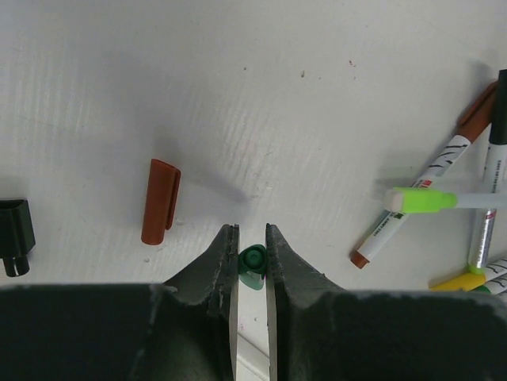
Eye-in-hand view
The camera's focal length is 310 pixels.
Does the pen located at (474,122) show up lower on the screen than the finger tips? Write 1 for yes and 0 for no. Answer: 0
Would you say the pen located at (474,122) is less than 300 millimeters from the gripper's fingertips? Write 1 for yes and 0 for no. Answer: 1
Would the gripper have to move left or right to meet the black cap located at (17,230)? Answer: left
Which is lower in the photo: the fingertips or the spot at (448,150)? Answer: the fingertips
